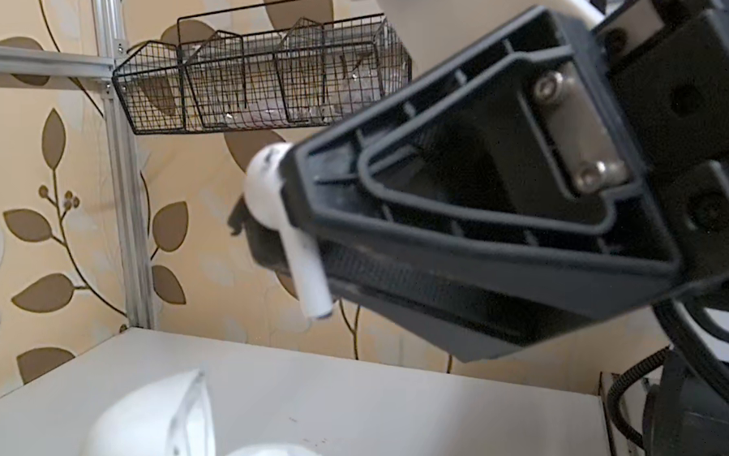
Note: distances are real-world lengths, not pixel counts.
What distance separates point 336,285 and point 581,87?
2.92 inches

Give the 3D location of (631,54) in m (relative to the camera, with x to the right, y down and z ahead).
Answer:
(0.064, -0.040, 0.148)

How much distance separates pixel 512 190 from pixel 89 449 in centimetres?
10.5

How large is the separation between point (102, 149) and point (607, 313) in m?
0.872

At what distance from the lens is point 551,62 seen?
0.140m

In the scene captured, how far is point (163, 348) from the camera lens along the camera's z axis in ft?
2.557

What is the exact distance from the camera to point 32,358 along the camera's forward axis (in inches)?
27.87

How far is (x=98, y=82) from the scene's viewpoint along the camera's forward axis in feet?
2.712

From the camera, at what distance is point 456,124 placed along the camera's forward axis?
5.42 inches

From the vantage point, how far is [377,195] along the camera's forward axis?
10.4cm

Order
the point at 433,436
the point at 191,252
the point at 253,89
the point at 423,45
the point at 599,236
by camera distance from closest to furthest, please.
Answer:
the point at 599,236 < the point at 423,45 < the point at 433,436 < the point at 253,89 < the point at 191,252

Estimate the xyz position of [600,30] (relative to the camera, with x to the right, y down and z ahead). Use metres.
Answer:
(0.058, -0.047, 0.153)

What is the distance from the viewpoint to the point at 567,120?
0.138 meters

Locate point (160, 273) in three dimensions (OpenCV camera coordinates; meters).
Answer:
(-0.361, 0.077, 0.911)

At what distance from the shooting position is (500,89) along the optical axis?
13.9 centimetres

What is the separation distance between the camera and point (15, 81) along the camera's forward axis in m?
0.683

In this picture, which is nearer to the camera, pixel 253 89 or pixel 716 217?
pixel 716 217

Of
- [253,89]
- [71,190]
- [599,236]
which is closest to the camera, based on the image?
[599,236]

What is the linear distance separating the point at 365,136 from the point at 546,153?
0.047 meters

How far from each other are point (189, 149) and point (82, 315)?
301 mm

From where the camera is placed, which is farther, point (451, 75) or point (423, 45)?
point (423, 45)

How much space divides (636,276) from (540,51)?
0.053 metres

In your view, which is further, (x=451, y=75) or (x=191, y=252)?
(x=191, y=252)
